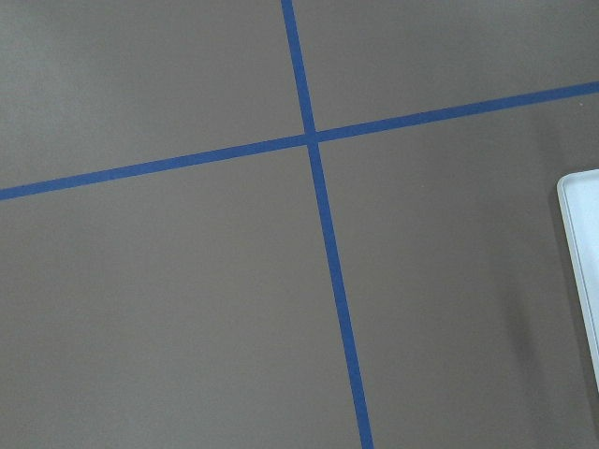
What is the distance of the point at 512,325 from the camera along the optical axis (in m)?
0.376

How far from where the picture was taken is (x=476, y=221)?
384 millimetres

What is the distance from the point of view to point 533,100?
0.391m

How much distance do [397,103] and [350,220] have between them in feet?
0.377

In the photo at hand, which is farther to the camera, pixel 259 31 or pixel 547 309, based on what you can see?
pixel 259 31

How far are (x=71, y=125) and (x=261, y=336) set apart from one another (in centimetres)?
26.1

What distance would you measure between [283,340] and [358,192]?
148 millimetres

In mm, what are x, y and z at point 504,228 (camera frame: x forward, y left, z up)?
(383, -180, -1)

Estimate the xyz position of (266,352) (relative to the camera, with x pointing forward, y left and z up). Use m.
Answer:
(0.381, 0.029, -0.109)

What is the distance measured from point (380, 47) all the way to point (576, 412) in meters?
0.363

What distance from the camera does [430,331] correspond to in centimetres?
37.8

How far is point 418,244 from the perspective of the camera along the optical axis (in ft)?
1.261

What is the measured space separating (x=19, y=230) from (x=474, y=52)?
0.446 meters

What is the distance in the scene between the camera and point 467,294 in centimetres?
38.0

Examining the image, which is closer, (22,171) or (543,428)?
(543,428)

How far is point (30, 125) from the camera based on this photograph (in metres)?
0.403

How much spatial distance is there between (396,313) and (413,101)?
7.53 inches

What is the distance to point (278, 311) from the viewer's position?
38.3 centimetres

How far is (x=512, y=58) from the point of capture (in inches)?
15.55

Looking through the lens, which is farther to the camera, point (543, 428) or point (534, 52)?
point (534, 52)

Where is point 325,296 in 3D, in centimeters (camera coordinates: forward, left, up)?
(38.3, -2.2, -6.2)
